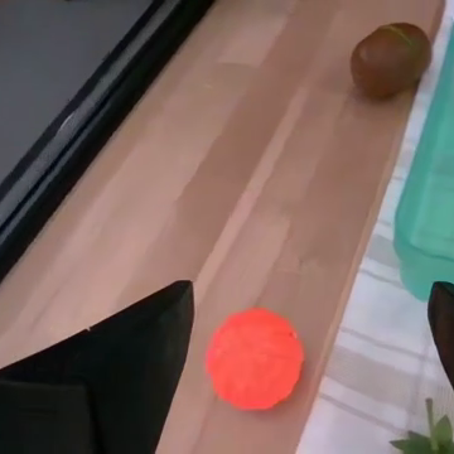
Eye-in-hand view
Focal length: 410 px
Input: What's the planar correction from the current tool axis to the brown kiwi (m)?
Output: Move 0.075 metres to the right and 0.071 metres up.
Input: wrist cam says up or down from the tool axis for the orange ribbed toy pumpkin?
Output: I'd say down.
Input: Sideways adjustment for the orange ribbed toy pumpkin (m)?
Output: About 0.020 metres to the left, I think.
